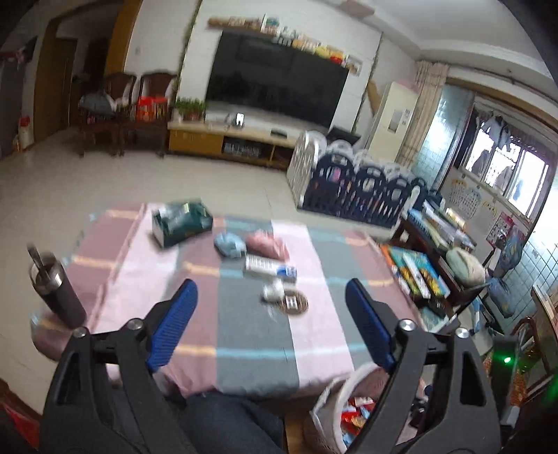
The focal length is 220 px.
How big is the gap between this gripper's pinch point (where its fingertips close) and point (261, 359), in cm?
30.7

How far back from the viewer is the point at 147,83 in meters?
1.939

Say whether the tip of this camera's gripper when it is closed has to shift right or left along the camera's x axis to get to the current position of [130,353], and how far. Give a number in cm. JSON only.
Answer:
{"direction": "left", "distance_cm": 5.0}

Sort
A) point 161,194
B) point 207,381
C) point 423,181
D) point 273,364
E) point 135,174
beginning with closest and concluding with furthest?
point 207,381, point 273,364, point 161,194, point 135,174, point 423,181

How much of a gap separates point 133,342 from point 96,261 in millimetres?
507

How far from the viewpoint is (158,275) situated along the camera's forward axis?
1.425 ft

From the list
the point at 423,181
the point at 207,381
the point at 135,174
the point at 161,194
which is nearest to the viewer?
the point at 207,381

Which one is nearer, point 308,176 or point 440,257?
point 440,257

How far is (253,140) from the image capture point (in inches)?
90.10

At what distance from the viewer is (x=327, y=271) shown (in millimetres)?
600

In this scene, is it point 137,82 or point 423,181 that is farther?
point 423,181

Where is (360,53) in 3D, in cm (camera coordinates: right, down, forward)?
(120.5, -229.6, 199.8)

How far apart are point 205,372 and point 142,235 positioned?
39.8cm

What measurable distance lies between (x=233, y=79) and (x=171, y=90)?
2.672ft

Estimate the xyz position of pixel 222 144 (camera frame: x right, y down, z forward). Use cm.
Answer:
(-53.0, -89.1, 223.3)

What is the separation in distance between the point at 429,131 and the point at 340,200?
2.116 metres

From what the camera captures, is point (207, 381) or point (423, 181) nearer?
point (207, 381)

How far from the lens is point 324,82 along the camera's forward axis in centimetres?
223.7

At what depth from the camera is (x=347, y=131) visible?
2577mm

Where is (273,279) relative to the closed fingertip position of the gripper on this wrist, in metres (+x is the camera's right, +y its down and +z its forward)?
(0.008, 0.100, 0.391)

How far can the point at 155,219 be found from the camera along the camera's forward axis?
1.631 ft

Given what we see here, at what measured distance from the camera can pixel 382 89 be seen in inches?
92.03

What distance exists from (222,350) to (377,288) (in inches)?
19.02

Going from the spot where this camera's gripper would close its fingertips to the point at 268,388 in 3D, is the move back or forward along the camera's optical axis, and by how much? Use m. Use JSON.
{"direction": "forward", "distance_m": 0.170}

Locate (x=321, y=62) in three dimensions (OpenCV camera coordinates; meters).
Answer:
(0.639, -2.022, 2.067)

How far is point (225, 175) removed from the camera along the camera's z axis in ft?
6.976

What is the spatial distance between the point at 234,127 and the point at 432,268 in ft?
7.530
